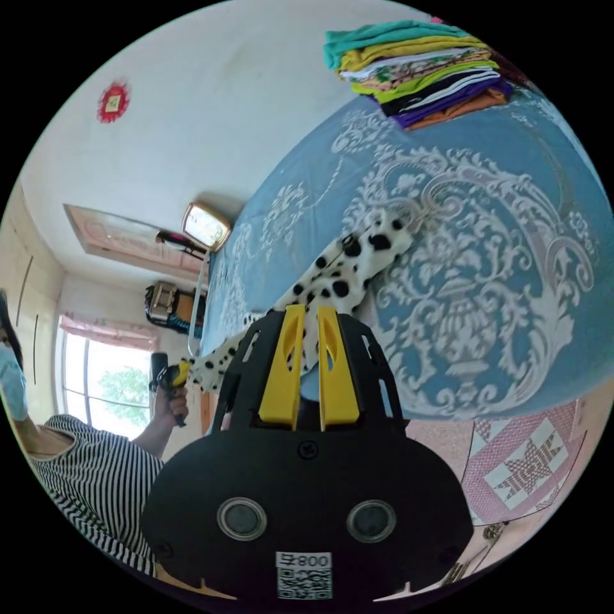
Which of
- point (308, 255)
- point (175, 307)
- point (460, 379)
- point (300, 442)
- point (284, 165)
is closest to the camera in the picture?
point (300, 442)

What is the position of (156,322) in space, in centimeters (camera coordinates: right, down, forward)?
(-287.0, 20.1, 261.5)

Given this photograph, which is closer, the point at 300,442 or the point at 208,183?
the point at 300,442

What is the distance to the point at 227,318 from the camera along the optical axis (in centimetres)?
96.1

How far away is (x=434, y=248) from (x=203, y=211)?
1588 millimetres

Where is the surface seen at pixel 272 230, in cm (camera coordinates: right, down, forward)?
(-16.7, -35.9, 73.4)

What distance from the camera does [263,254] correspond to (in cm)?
74.4

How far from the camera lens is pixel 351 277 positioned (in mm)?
308

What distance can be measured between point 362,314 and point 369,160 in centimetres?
42.6

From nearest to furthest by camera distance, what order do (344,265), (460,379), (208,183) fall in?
(460,379)
(344,265)
(208,183)

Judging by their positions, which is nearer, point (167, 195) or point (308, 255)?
point (308, 255)

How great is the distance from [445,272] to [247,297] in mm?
746

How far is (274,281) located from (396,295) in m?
0.446

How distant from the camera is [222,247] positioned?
1474 mm

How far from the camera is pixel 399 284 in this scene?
27.5cm

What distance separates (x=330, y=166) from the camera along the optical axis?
498mm

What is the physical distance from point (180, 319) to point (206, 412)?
8.324 feet

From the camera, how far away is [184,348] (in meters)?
3.330

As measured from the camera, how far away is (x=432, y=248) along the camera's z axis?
239mm

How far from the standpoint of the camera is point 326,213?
1.533 feet

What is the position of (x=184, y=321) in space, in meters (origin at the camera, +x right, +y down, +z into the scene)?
(-2.321, 0.175, 2.840)

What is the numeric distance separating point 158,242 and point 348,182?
210.4 centimetres

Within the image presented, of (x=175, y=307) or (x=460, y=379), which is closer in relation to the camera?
(x=460, y=379)
